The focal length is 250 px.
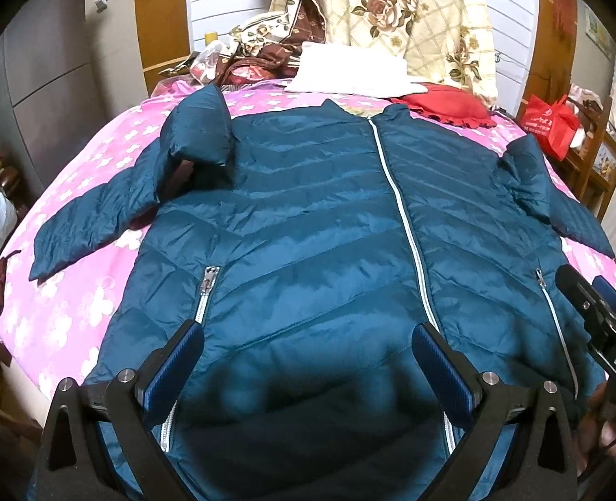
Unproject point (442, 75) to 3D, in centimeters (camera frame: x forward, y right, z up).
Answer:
(78.3, 58.8, 77.5)

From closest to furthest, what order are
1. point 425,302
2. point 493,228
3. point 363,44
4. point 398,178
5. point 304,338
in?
1. point 304,338
2. point 425,302
3. point 493,228
4. point 398,178
5. point 363,44

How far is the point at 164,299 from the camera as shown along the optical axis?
178mm

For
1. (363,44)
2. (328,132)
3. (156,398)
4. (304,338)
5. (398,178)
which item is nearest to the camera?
(156,398)

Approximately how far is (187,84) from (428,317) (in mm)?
1018

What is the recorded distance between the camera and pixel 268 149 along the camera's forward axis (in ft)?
1.134

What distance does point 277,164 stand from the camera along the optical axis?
31.9 centimetres

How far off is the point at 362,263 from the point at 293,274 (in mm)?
56

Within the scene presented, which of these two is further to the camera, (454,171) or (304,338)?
(454,171)

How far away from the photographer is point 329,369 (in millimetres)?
145

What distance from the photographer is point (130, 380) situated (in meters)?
0.060

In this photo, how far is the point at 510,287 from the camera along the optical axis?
0.181 m

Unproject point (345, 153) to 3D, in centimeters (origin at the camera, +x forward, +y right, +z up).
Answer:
(34.2, 5.5, 14.1)

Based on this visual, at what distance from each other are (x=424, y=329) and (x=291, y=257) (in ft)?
0.421

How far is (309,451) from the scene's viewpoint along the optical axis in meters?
0.110

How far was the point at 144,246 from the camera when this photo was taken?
0.210 meters

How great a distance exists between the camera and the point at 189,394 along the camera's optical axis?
13.2 cm

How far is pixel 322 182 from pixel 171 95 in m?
0.822

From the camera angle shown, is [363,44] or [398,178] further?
[363,44]

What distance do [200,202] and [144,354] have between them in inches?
6.63

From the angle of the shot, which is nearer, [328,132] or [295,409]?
[295,409]

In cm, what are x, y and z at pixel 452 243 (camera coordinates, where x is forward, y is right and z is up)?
(22.3, 14.6, 0.8)

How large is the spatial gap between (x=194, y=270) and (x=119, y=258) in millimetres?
122
